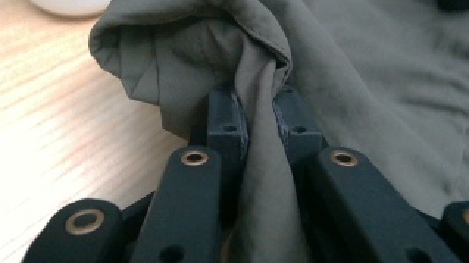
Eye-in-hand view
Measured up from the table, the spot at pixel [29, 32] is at 0.0 centimetres.
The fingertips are 4.2 centimetres off the table.
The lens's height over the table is 13.8 centimetres.
